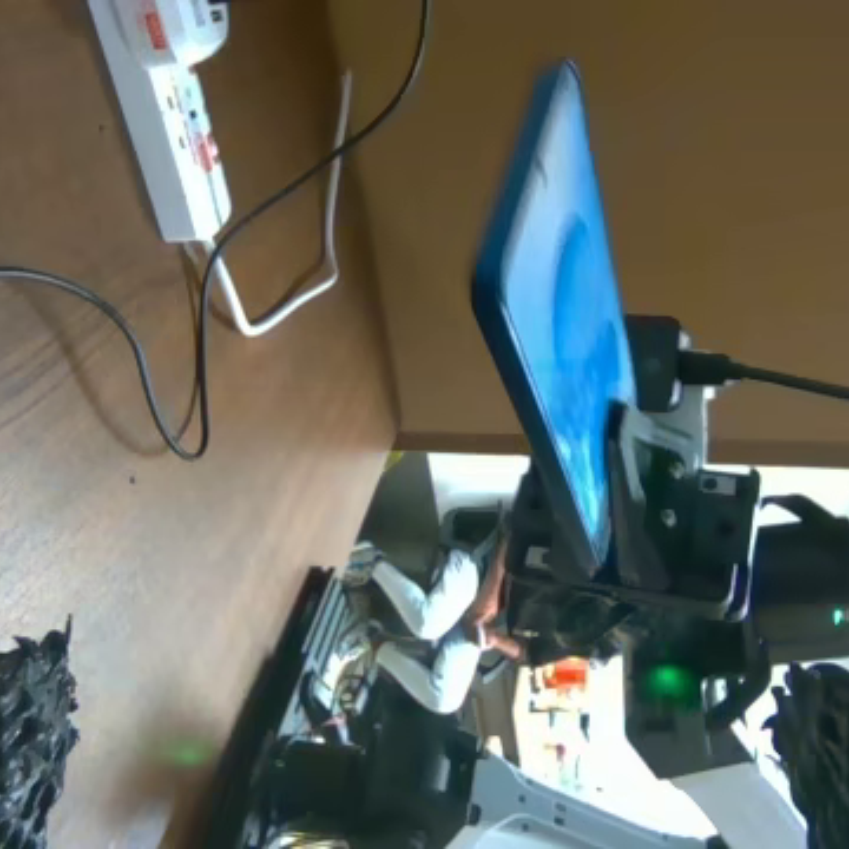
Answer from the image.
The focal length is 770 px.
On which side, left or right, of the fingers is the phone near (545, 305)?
right

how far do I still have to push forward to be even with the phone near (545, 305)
about 4.2 inches

